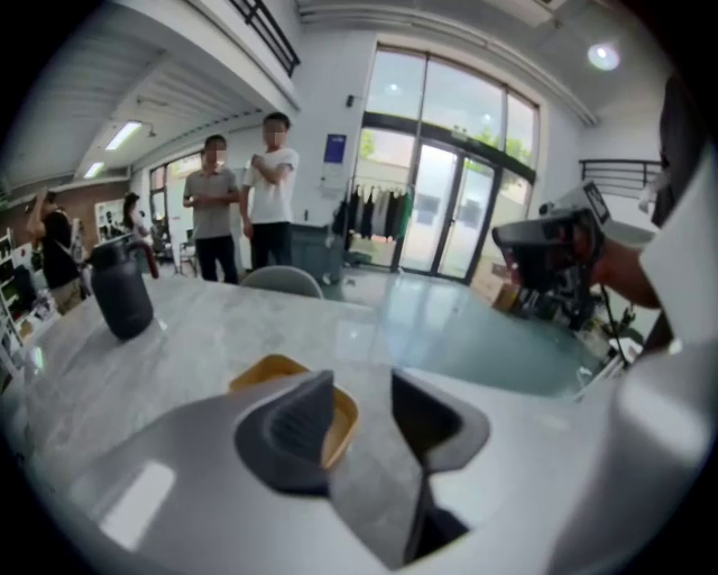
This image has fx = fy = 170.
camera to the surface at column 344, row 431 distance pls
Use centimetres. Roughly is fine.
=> Roughly 19 centimetres from the viewpoint.
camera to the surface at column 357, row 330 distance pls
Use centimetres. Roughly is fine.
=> Roughly 39 centimetres from the viewpoint.
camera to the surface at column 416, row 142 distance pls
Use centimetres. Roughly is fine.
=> Roughly 219 centimetres from the viewpoint.
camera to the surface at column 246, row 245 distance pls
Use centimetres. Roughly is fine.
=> Roughly 232 centimetres from the viewpoint.
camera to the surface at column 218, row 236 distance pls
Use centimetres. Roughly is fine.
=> Roughly 114 centimetres from the viewpoint.
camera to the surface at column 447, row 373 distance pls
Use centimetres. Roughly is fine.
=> Roughly 115 centimetres from the viewpoint.
